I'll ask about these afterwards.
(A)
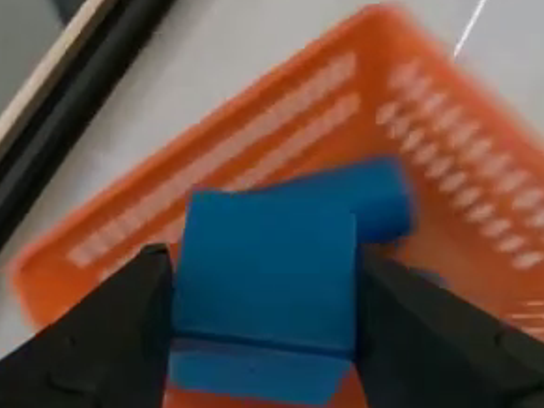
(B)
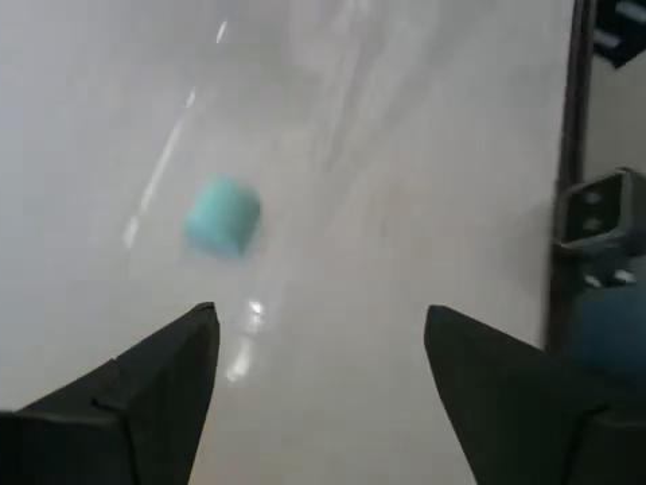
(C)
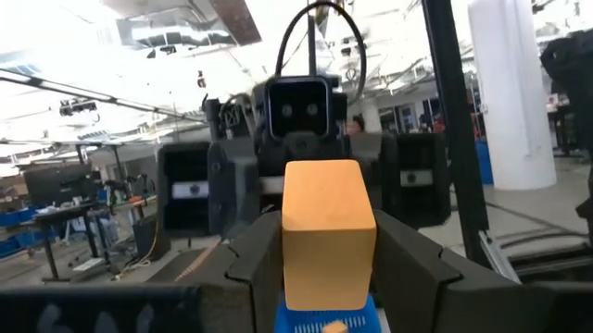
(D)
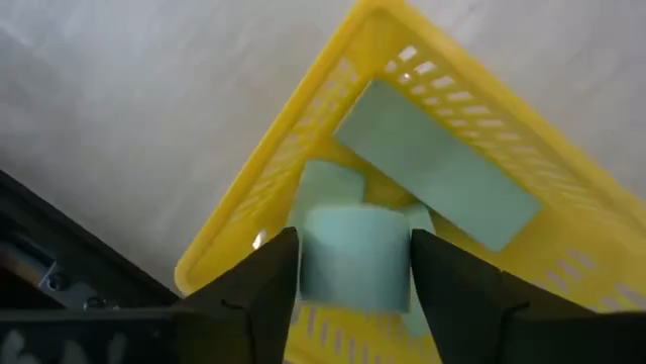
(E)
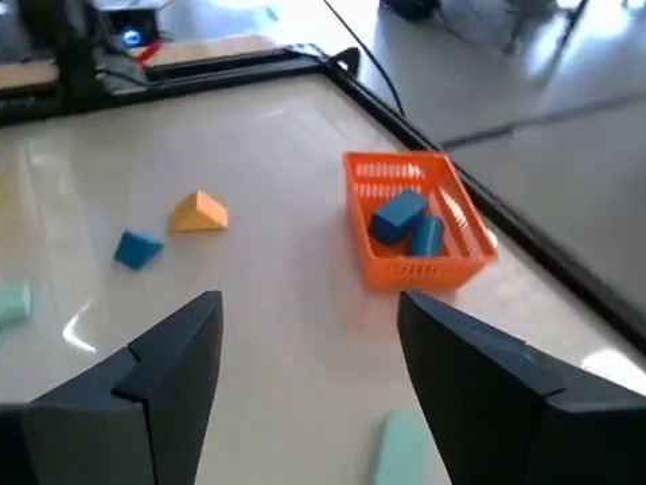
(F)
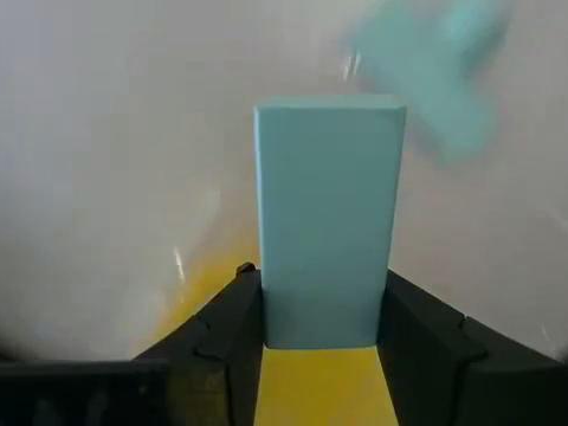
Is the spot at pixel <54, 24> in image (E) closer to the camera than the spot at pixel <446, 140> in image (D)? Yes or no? no
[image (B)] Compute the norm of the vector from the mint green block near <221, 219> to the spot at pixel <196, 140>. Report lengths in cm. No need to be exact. about 5 centimetres
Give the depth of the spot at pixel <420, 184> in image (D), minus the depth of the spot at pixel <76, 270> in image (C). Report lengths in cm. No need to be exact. -319 centimetres
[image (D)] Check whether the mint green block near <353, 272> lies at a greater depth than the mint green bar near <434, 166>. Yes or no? no
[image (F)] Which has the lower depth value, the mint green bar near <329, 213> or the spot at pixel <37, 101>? the mint green bar near <329, 213>
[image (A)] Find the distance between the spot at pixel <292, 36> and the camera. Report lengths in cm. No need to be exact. about 26 centimetres
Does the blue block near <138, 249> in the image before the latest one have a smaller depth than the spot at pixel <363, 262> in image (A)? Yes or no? no
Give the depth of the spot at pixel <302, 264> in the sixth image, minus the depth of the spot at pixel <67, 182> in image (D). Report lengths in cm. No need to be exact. -8 centimetres
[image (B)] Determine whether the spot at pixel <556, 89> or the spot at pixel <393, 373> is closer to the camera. the spot at pixel <393, 373>
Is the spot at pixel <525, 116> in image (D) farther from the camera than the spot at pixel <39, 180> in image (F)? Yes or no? no
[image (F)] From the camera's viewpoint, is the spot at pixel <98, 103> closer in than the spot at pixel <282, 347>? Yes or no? no
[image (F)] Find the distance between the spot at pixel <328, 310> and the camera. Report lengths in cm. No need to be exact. about 9 centimetres
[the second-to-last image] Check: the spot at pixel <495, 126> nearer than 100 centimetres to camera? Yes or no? no
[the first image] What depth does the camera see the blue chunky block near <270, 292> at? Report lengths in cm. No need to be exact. about 10 centimetres
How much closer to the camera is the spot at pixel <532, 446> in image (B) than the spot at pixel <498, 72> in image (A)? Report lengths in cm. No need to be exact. 18 centimetres
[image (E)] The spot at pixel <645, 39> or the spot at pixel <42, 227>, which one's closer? the spot at pixel <42, 227>
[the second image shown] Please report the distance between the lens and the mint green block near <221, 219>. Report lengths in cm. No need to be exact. about 24 centimetres
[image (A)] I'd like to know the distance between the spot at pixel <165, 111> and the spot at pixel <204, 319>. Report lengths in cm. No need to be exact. about 18 centimetres
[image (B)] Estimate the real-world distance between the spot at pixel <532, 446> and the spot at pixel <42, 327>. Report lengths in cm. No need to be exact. about 21 centimetres
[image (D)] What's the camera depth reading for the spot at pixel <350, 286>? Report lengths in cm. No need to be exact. about 9 centimetres
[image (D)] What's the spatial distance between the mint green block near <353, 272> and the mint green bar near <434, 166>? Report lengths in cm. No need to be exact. about 5 centimetres
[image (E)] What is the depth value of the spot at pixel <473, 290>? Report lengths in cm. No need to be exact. about 42 centimetres
